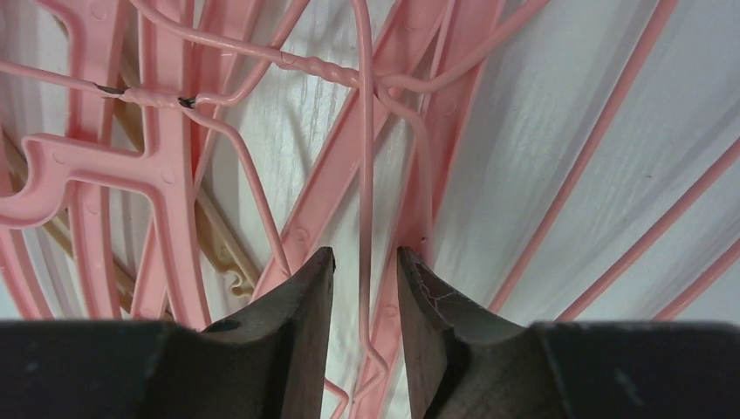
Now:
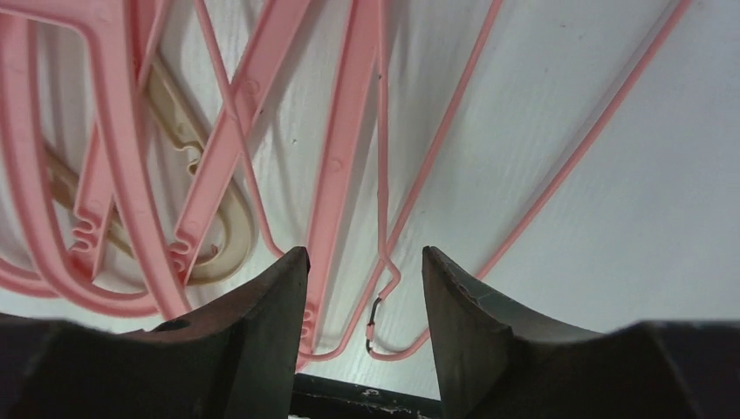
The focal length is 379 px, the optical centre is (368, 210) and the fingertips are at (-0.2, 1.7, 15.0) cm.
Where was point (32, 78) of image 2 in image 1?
[104, 216]
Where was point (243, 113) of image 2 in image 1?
[292, 257]
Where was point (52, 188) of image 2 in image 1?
[120, 298]
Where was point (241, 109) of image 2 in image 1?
[291, 253]
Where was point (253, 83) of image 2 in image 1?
[303, 231]
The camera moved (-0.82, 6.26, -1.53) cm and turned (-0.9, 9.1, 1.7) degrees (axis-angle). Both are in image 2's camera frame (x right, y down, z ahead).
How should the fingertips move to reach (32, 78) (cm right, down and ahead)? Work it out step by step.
Match in image 1: (104, 216)
Lens distortion: small
Corrected for the turn = (104, 216) rotated by (0.9, -9.1, -1.7) degrees = (3, 220)
Disparity in y = 220 - 78 = 142 px
Pixels from centre = 220 - 210 = 10 px
Depth = (focal length * move down - pixels from centre * move ahead) / disparity = (379 * 6.26 - 10 * (-1.53)) / 142 = (2372.54 - (-15.3)) / 142 = 2387.84 / 142 = 16.8 cm
Right of the camera = (x - centre x) * depth / focal length = (32 - 368) * 16.8 / 379 = -14.9 cm
Down from the camera = (y - centre y) * depth / focal length = (78 - 210) * 16.8 / 379 = -5.9 cm
Offset = (right, down, depth) - fingertips = (-14.9, -5.9, 16.8) - (-0.2, 1.7, 15.0) = (-14.7, -7.6, 1.8) cm
Between the fingers? no
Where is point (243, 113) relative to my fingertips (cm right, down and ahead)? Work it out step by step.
Match in image 1: (292, 257)
Lens distortion: small
Corrected for the turn = (292, 257) rotated by (0.9, -9.1, -1.7) degrees = (228, 256)
Disparity in y = 256 - 113 = 143 px
Pixels from centre = 256 - 210 = 46 px
Depth = (focal length * move down - pixels from centre * move ahead) / disparity = (379 * 6.26 - 46 * (-1.53)) / 143 = (2372.54 - (-70.38)) / 143 = 2442.92 / 143 = 17.1 cm
Right of the camera = (x - centre x) * depth / focal length = (243 - 368) * 17.1 / 379 = -5.6 cm
Down from the camera = (y - centre y) * depth / focal length = (113 - 210) * 17.1 / 379 = -4.4 cm
Offset = (right, down, depth) - fingertips = (-5.6, -4.4, 17.1) - (-0.2, 1.7, 15.0) = (-5.4, -6.1, 2.1) cm
Between the fingers? no
